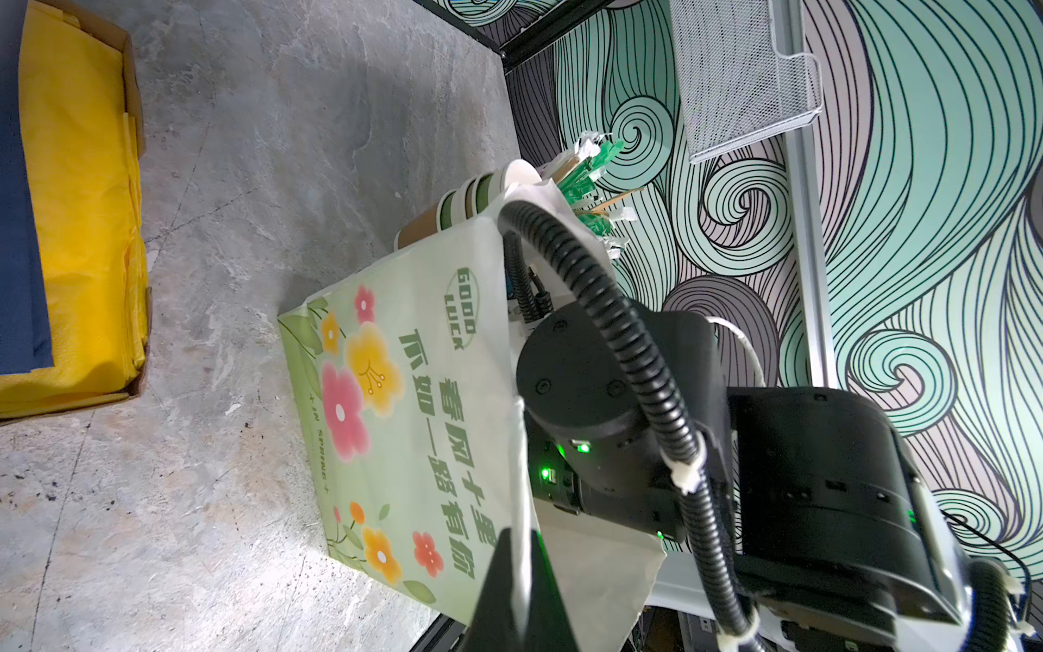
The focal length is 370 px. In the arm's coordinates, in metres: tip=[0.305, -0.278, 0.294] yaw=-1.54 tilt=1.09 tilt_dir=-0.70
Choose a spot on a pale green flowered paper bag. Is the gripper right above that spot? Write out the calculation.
Pale green flowered paper bag: pixel (396, 340)
Where the gripper would land: (193, 479)
Offset right in the picture ≈ 0.025 m
Offset up in the picture ≈ 0.070 m
Picture right, in the arm's axes = (cos(yaw), sin(yaw)) = (cos(-1.54), sin(-1.54)) = (0.031, -1.000)
Picture up, in the arm's axes = (-sin(yaw), cos(yaw)) = (1.000, 0.031)
Move = offset right · picture right + offset up · picture up = 0.025 · (0.031, -1.000) + 0.070 · (1.000, 0.031) = (0.071, -0.023) m
Target = tip + move = (0.305, -0.278) + (0.071, -0.023) = (0.376, -0.301) m
Length of the move = √(0.071² + (-0.023)²) = 0.075 m
Lined up (within 0.02 m)? 0.075 ≥ 0.02, so no
